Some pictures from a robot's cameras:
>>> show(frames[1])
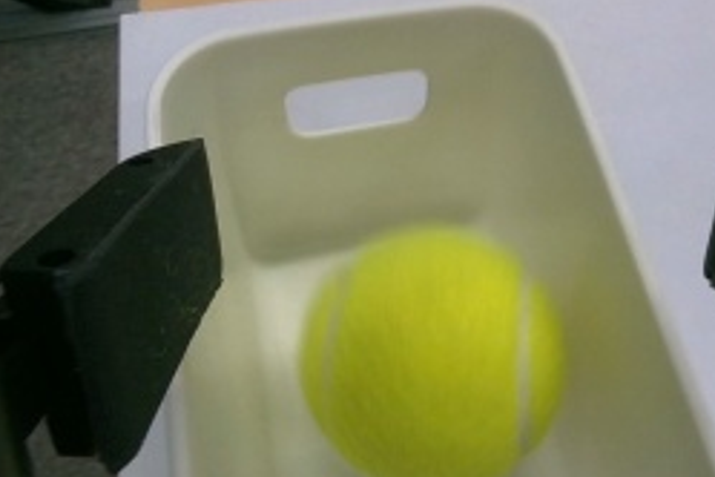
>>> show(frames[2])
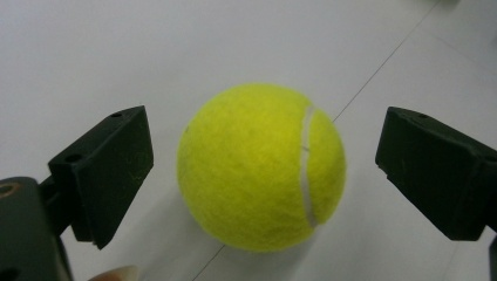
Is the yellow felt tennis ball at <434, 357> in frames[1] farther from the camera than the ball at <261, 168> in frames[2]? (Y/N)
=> Y
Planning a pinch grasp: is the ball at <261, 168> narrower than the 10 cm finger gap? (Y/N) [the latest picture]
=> Y
